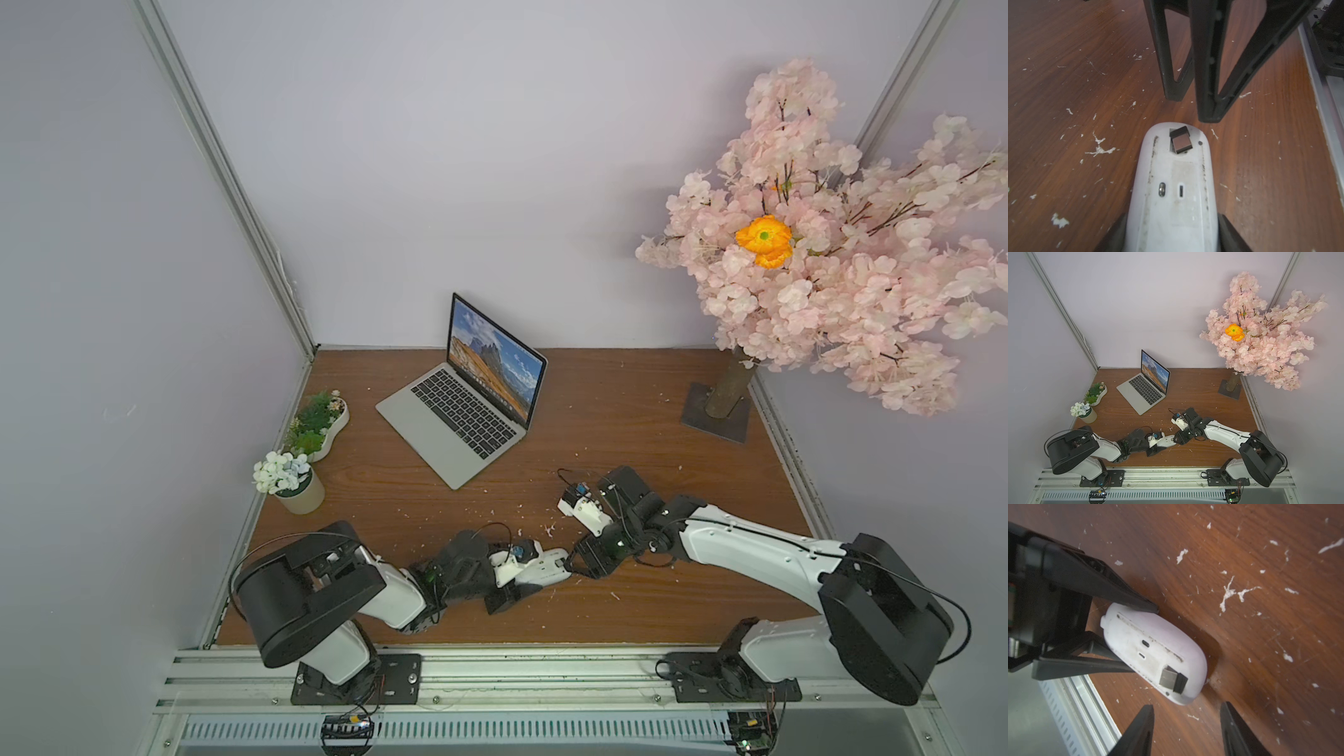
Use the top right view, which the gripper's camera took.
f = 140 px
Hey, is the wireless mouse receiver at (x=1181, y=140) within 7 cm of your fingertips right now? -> yes
